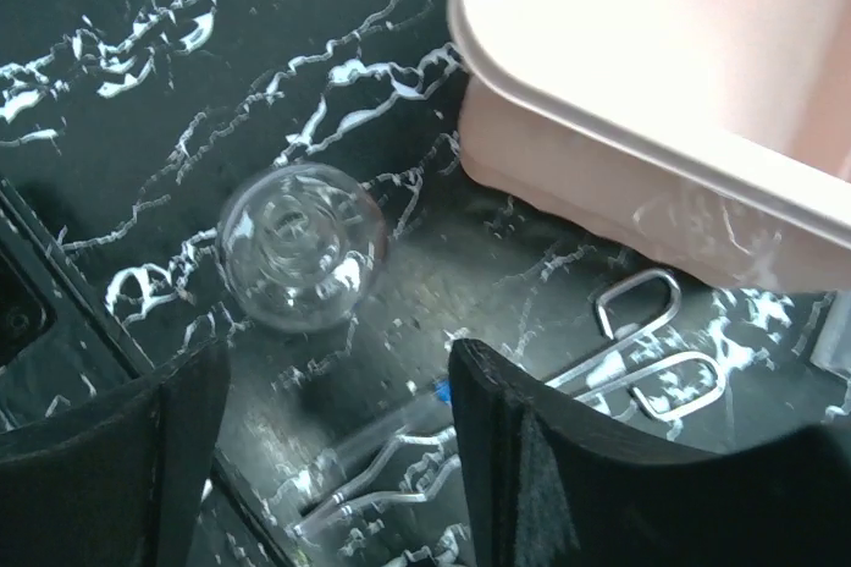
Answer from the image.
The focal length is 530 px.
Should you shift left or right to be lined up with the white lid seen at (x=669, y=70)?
Right
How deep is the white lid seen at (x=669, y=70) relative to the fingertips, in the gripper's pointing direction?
0.200 m
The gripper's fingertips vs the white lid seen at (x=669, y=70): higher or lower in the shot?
Lower
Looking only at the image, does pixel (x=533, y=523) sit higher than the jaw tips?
No
